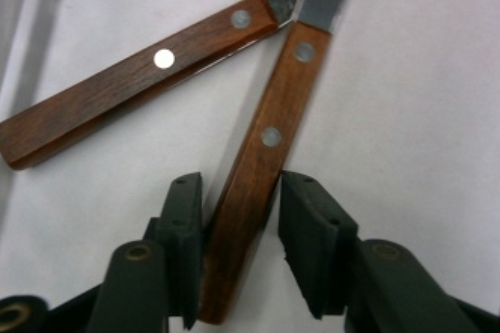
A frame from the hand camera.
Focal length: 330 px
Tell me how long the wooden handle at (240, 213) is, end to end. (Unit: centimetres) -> About 9.3cm.
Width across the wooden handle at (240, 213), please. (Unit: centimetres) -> About 1.2cm.
